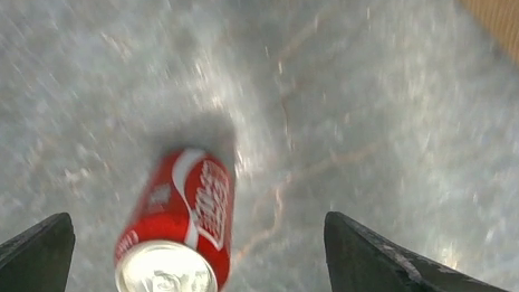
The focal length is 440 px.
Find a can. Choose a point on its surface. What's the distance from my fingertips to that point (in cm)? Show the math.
Where the fingertips would meet: pixel (196, 218), depth: about 14.9 cm
Can: pixel (172, 254), depth: about 22.1 cm
Ahead = object depth - fingertip depth = 22.1 - 14.9 = 7.2 cm
Right of the fingertips: about -1.3 cm
Down from the fingertips: about 2.8 cm
Total distance = sqrt(ahead^2 + right^2 + down^2) = sqrt(7.2^2 + (-1.3)^2 + 2.8^2) = 7.8 cm
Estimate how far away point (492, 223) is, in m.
0.33
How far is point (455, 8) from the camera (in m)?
0.27
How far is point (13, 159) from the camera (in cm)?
33.6
